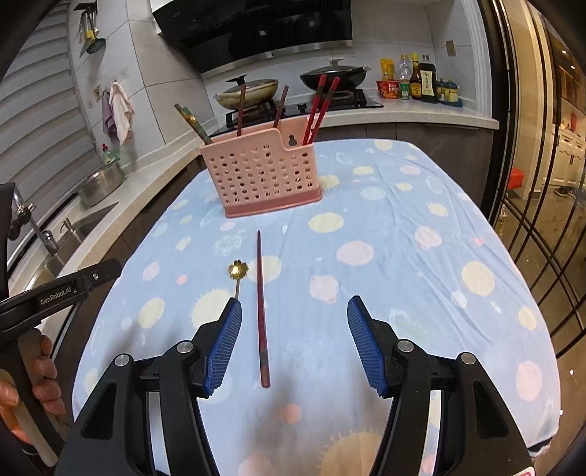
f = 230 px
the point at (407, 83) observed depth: 33.7 inches
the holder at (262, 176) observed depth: 14.1 inches
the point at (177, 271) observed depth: 12.9 inches
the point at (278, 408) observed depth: 6.4 inches
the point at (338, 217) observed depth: 13.7 inches
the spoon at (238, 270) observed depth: 11.5 inches
